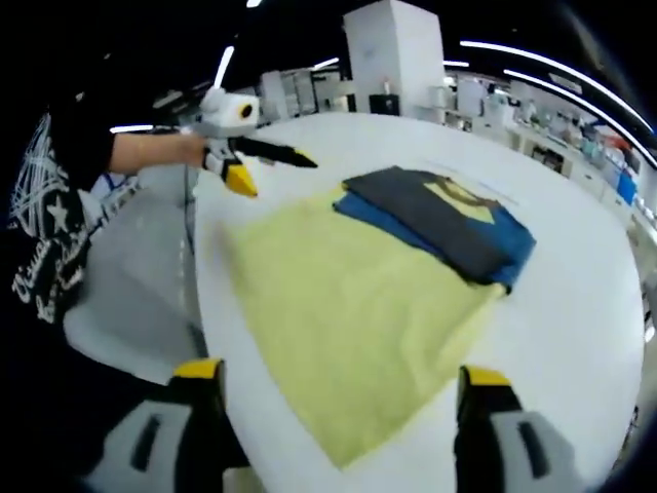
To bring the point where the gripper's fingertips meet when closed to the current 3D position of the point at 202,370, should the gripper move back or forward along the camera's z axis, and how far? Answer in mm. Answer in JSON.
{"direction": "back", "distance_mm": 49}

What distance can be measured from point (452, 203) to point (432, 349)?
0.877ft

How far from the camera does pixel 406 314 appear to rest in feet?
0.66

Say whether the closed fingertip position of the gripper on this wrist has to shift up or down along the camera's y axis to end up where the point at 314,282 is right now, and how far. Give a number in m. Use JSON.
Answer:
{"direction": "up", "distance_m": 0.035}

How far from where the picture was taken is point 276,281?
253 millimetres

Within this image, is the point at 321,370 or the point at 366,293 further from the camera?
the point at 366,293

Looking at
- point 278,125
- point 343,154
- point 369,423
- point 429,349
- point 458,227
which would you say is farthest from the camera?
point 278,125

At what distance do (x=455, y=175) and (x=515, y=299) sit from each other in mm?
347

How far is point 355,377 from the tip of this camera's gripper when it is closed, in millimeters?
55

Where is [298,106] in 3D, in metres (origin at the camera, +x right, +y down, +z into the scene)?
(-1.055, -4.207, 4.530)

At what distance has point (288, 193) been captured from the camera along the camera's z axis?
423mm

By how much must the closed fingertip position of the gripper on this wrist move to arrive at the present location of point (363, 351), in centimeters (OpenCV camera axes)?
(1.2, 2.2, 5.3)

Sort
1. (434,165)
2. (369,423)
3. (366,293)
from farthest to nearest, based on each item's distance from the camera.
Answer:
(434,165)
(366,293)
(369,423)

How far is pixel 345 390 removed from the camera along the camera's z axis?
0.518 feet

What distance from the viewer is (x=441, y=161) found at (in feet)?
1.58

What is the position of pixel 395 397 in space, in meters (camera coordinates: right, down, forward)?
(0.046, 0.107, 0.146)

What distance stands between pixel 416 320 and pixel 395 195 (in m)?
0.24

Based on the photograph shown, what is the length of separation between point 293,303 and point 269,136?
46.59 inches

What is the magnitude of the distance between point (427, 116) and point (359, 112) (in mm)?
993

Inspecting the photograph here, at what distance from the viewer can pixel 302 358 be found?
0.18 metres

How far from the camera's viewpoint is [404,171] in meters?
0.44

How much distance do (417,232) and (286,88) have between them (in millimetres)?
6096

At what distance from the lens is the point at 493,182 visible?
15.37 inches

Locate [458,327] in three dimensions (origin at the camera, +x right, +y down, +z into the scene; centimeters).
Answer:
(11.4, 5.9, 17.6)

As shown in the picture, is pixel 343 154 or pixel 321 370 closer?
pixel 321 370

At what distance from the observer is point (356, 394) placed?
0.15 metres

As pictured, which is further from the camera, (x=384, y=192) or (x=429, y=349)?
(x=384, y=192)
